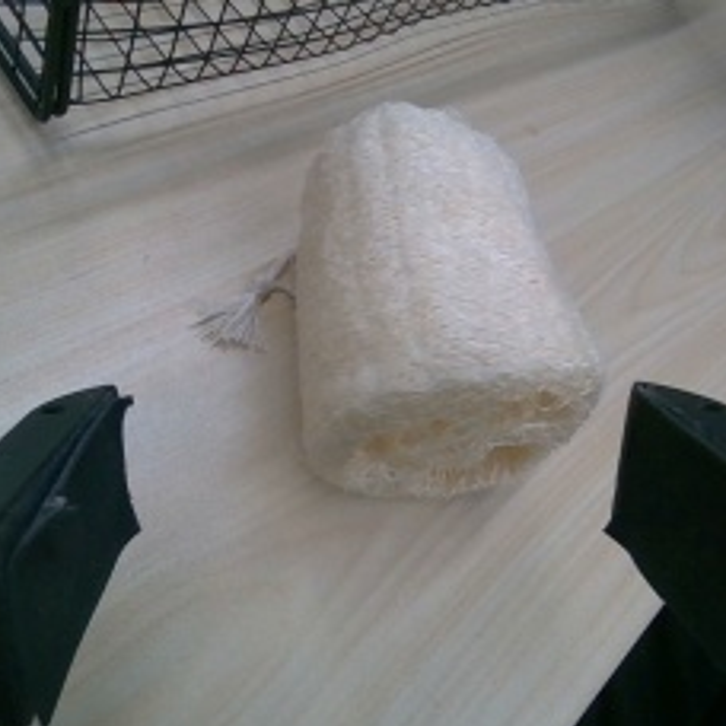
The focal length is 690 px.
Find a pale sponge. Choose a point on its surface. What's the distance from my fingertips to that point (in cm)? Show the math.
Where the fingertips would meet: pixel (364, 428), depth ≈ 11.4 cm
Pale sponge: pixel (447, 355), depth ≈ 13.0 cm
Forward = object depth − fingertip depth = 13.0 − 11.4 = 1.6 cm
Right of the fingertips ≈ 1.7 cm
Down from the fingertips ≈ -1.3 cm
Total distance = √(forward² + right² + down²) = √(1.6² + 1.7² + (-1.3)²) = 2.7 cm
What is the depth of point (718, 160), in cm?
32.6
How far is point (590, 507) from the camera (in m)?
0.206
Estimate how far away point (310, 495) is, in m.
0.174
